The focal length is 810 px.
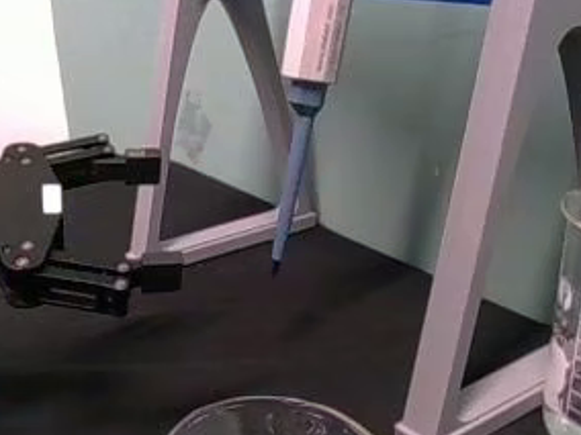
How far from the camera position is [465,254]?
359 mm

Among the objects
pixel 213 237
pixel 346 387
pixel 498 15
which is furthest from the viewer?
pixel 213 237

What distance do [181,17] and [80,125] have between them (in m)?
0.557

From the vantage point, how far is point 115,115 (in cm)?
96.9

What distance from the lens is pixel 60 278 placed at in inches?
12.92

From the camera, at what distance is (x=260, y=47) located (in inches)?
23.56

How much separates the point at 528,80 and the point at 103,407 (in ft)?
0.871

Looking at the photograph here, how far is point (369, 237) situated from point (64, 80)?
605mm

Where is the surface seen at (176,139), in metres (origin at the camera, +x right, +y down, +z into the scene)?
(-0.120, -0.081, 0.846)

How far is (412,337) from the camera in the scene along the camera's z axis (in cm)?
49.3

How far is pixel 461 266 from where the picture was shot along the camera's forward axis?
0.361 meters

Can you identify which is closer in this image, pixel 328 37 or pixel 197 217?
pixel 328 37

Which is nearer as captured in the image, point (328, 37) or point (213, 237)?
point (328, 37)

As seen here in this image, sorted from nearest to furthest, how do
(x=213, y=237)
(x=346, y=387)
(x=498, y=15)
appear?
(x=498, y=15) < (x=346, y=387) < (x=213, y=237)

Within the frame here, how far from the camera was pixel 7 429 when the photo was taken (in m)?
0.404

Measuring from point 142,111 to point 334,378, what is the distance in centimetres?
53.6

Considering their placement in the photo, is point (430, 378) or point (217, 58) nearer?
point (430, 378)

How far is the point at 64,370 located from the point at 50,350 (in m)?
0.027

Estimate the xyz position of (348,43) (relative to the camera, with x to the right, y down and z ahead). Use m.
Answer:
(0.041, -0.126, 0.601)

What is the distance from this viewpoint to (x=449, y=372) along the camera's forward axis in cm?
36.8

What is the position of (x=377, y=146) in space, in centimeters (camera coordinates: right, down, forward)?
(6.3, -5.2, 60.2)

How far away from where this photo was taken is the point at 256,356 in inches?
18.60

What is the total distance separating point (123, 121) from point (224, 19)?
10.68 inches
